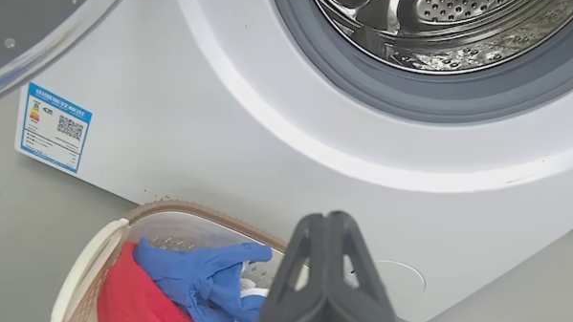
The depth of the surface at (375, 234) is 0.572 metres.
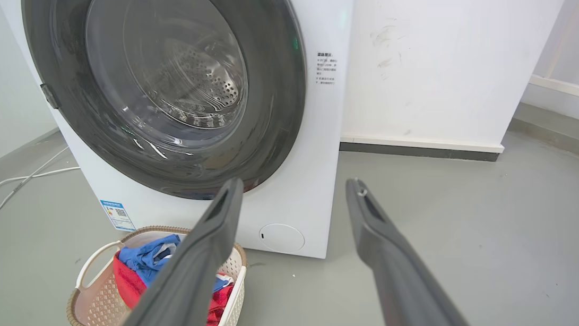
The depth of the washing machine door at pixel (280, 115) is 0.412 metres.
